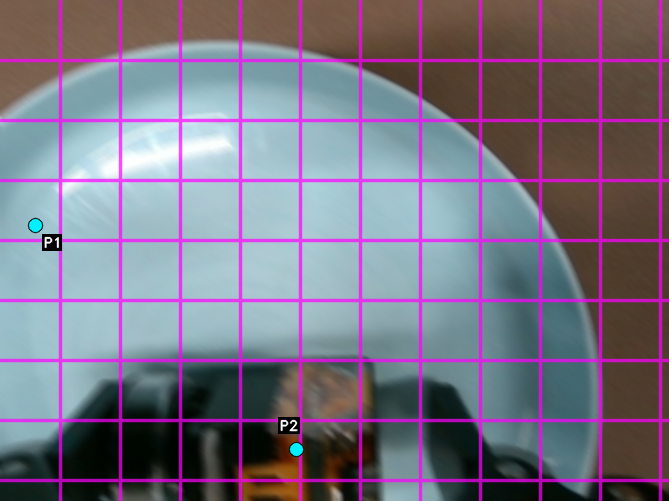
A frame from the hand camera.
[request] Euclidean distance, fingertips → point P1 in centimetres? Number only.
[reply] 9.1
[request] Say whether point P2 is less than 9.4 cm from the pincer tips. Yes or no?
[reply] Yes.
